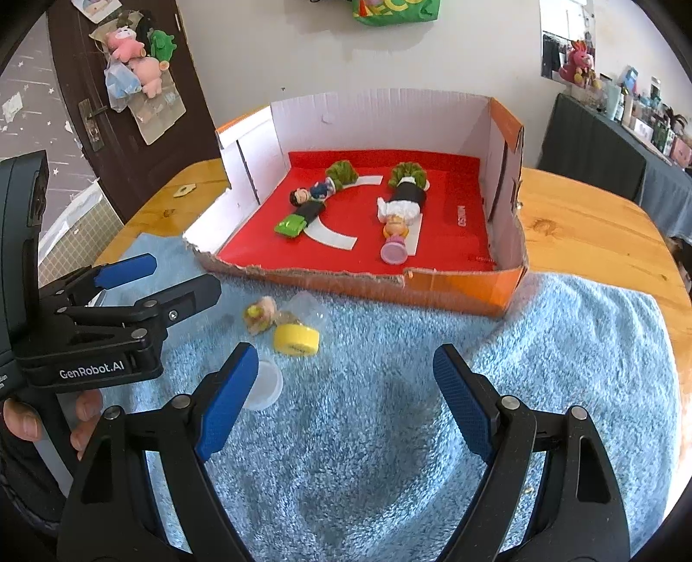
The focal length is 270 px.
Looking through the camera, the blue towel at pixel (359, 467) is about 12cm away.
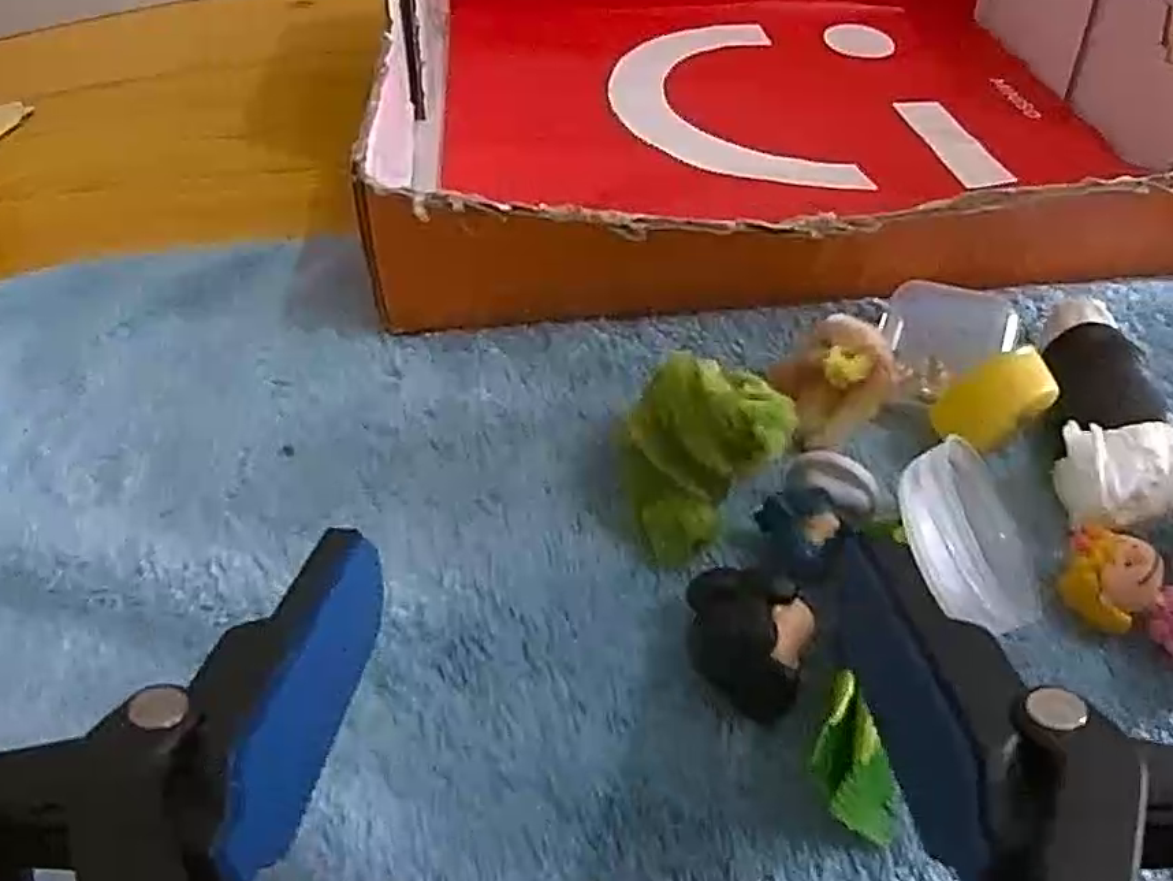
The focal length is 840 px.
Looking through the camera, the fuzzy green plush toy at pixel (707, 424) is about 15cm away.
